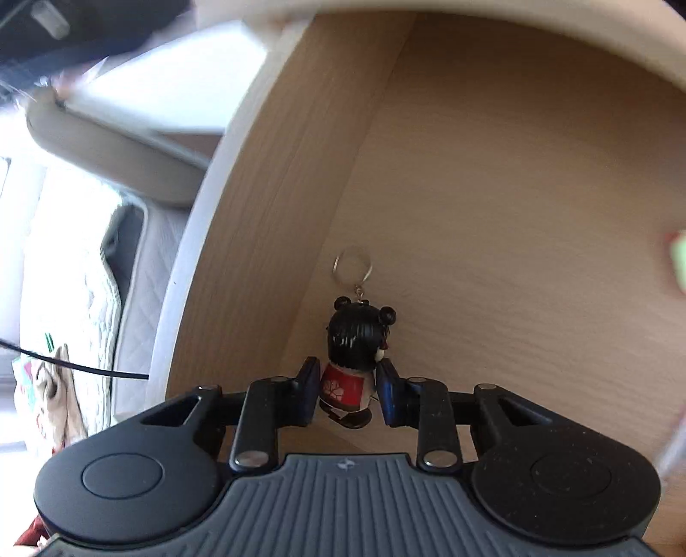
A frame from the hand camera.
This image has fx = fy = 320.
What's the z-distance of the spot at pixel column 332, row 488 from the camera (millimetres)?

roughly 48 mm

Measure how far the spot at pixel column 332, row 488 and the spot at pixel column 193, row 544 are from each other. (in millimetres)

roughly 26 mm

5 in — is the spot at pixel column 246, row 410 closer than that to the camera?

yes

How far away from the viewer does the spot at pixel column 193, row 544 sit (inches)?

roughly 1.3 in

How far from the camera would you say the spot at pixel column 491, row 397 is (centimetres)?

roughly 8.2 cm

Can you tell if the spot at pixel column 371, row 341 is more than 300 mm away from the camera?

no

